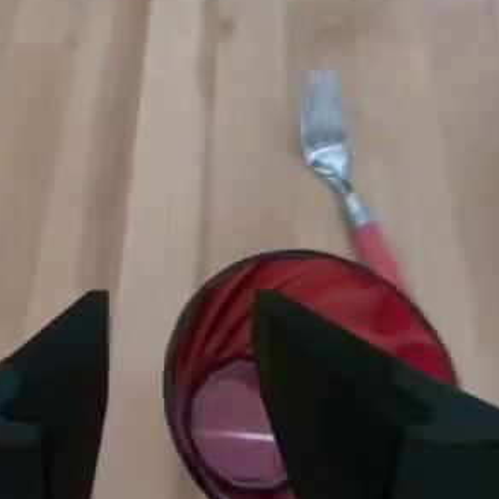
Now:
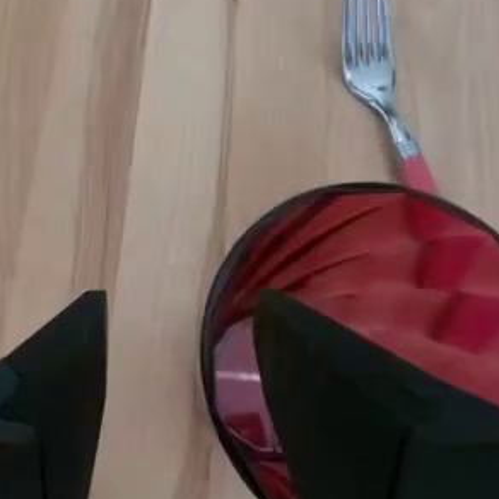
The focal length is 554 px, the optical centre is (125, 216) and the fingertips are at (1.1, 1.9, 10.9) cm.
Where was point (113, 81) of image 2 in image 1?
[108, 164]
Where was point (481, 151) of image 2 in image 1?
[426, 219]
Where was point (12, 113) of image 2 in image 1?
[23, 194]
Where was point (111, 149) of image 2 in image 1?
[107, 223]
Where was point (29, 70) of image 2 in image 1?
[37, 157]
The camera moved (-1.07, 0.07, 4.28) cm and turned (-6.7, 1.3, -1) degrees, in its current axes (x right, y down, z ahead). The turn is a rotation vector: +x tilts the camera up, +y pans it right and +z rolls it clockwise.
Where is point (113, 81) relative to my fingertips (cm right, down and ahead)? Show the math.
Same point in image 1: (108, 164)
Lens distortion: small, but there's too little parallax to triangulate reliably
Estimated depth ≈ 27.7 cm
Right of the camera = (x − centre x) × depth / focal length = (113 − 125) × 27.7 / 554 = -0.6 cm
Down from the camera = (y − centre y) × depth / focal length = (81 − 216) × 27.7 / 554 = -6.8 cm
From the fingertips = (right, down, depth) − fingertips = (-0.6, -6.8, 27.7) − (1.1, 1.9, 10.9) = (-1.7, -8.7, 16.8) cm
If I closed now, would that point be between the fingertips? no
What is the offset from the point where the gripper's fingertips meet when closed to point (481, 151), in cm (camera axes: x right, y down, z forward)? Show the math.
Same point in image 1: (426, 219)
Lens distortion: small
With the camera's turn undone = (426, 219) rotated by (6.7, -1.3, 1) degrees = (412, 159)
Shift in x = 412 − 481 = -69 px
Pixels from centre = 412 − 125 = 287 px
Depth = (focal length × move right − pixels from centre × move ahead) / shift = (554 × (-1.07) − 287 × 4.28) / (-69) = (-592.78 − 1228.36) / (-69) = -1821.14 / (-69) = 26.4 cm
Right of the camera = (x − centre x) × depth / focal length = (481 − 125) × 26.4 / 554 = 17.0 cm
Down from the camera = (y − centre y) × depth / focal length = (151 − 216) × 26.4 / 554 = -3.1 cm
From the fingertips = (right, down, depth) − fingertips = (17.0, -3.1, 26.4) − (1.1, 1.9, 10.9) = (15.9, -5.0, 15.5) cm
If I closed now, would that point be between the fingertips? no
